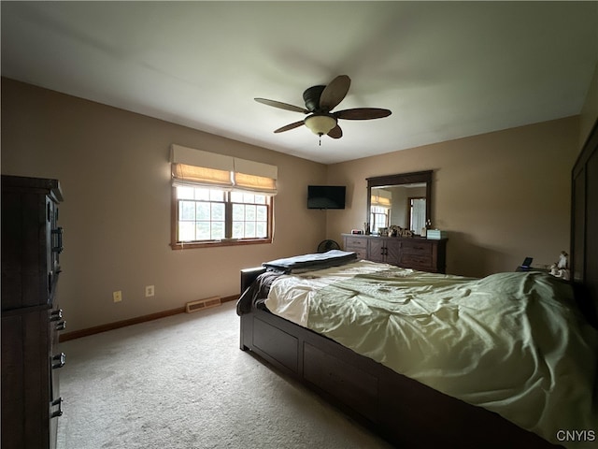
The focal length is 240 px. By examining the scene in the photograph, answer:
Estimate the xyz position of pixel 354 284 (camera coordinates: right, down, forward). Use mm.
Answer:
(462, 500, 2029)

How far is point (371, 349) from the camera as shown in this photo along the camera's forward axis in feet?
4.54

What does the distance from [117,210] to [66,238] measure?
51 centimetres

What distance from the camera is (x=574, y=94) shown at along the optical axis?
7.68ft

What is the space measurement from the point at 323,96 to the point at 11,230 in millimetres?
1958

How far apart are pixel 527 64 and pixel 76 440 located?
395 cm

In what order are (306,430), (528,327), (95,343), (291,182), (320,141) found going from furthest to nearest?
(291,182) → (320,141) → (95,343) → (306,430) → (528,327)

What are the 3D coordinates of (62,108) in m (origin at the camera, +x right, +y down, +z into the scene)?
(-2.38, -1.16, 2.46)

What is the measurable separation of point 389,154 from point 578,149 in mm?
2283

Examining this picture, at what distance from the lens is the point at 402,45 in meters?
1.72

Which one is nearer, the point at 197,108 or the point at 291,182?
the point at 197,108

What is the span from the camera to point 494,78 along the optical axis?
82.3 inches

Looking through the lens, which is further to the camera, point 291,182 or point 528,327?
point 291,182

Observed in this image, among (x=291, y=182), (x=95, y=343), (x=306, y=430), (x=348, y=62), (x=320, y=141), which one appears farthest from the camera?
(x=291, y=182)

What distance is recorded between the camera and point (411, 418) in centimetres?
128

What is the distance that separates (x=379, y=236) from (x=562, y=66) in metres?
2.74

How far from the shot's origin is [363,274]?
2350 millimetres

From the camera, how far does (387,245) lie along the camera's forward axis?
157 inches

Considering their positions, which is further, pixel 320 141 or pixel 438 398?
pixel 320 141

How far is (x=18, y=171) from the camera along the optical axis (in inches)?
88.7

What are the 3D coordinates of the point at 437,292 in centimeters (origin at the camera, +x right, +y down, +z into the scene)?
(105, 51, 186)

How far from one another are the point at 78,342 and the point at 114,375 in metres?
0.89

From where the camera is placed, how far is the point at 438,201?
3.85 meters
